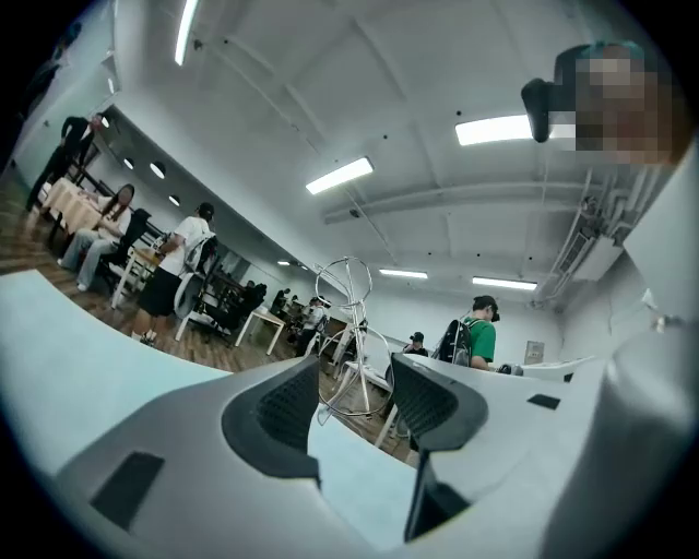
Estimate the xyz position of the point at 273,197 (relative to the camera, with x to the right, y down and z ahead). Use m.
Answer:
(-1.555, -1.598, 2.961)

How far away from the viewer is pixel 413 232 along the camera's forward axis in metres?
3.27

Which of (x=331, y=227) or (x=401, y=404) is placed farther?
(x=331, y=227)

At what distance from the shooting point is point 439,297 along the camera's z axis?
3.83 m

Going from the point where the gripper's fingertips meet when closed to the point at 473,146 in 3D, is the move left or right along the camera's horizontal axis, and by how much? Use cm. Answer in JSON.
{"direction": "right", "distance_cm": 161.8}

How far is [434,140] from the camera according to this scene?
1733mm

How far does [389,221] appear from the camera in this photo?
329.7 centimetres

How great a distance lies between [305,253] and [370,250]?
1.72 m

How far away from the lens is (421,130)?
1694 mm

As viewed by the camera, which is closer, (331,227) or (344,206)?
(344,206)

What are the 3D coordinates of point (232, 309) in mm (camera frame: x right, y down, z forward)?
(-1843, 517, 2218)

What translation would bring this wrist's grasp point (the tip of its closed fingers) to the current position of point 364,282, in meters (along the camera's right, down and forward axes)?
(0.403, 0.130, 4.982)

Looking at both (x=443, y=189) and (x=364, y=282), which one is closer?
(x=443, y=189)

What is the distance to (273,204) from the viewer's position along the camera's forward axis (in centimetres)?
299.6

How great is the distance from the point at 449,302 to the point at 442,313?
0.33m

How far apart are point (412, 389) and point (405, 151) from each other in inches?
112.63

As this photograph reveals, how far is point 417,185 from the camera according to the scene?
8.027 feet

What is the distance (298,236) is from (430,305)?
11.598 feet

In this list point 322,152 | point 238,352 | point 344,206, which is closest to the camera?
point 238,352

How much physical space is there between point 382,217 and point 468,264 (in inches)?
84.68

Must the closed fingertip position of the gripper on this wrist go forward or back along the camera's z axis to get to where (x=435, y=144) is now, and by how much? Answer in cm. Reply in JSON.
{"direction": "forward", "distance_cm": 166.7}

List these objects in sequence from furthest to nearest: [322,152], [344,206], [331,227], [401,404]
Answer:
1. [331,227]
2. [344,206]
3. [322,152]
4. [401,404]

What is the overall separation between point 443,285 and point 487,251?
153.9 cm

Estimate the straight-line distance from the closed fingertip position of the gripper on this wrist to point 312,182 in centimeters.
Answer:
259.6

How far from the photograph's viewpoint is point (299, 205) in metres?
3.39

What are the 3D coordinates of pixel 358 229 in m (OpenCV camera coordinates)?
(0.187, -1.119, 3.872)

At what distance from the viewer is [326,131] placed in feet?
7.12
